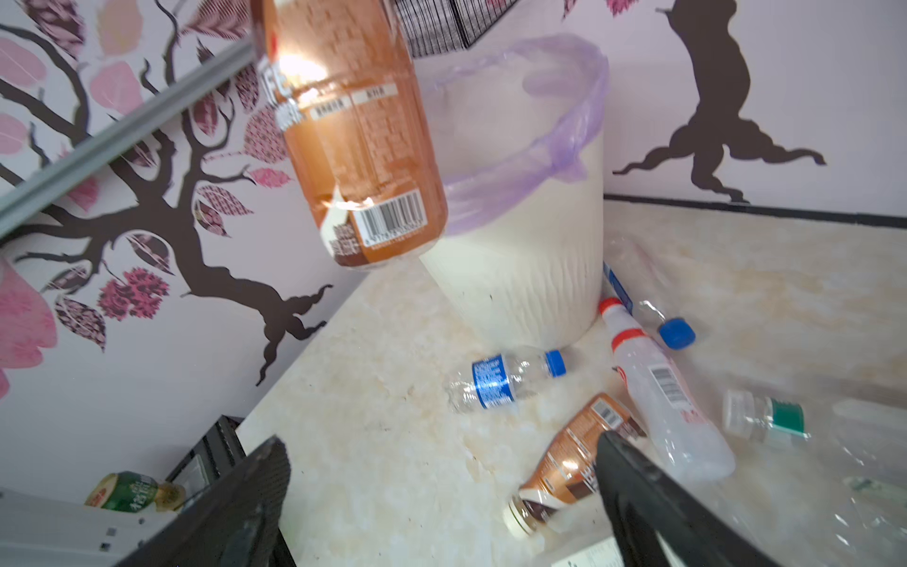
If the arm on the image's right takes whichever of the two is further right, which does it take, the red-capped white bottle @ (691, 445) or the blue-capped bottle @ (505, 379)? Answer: The red-capped white bottle
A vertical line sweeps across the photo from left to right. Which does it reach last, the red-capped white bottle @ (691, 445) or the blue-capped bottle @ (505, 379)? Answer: The red-capped white bottle
